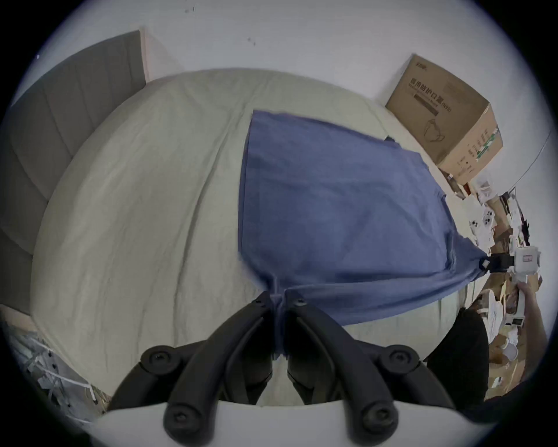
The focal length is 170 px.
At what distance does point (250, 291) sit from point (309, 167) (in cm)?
22.2

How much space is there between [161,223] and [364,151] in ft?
1.46

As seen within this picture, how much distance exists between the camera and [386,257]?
0.714 feet

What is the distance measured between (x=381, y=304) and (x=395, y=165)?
37.7 centimetres

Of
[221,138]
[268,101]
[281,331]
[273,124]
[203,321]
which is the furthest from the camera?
[268,101]

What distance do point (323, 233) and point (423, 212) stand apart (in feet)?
1.01

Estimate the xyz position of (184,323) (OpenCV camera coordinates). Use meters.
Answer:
(-0.107, 0.111, 0.144)

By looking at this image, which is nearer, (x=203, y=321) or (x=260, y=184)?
(x=203, y=321)

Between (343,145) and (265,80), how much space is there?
48.8cm

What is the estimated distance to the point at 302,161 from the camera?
0.28 meters

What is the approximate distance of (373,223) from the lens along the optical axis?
0.814 ft

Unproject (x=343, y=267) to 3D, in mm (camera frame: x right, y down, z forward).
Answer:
(82, 56, 197)

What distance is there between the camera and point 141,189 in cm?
20.6

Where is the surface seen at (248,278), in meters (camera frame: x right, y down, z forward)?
(-0.035, 0.064, 0.184)

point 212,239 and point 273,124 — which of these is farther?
point 273,124

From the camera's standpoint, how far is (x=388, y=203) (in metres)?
0.28

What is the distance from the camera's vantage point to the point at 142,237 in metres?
0.17

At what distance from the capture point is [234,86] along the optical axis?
43.7 centimetres

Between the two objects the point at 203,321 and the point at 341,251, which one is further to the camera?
the point at 341,251

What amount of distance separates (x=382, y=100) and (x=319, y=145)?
103.0cm

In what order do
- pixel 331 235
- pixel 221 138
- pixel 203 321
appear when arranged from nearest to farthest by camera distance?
1. pixel 203 321
2. pixel 331 235
3. pixel 221 138

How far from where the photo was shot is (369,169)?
319mm

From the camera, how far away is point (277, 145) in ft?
0.97
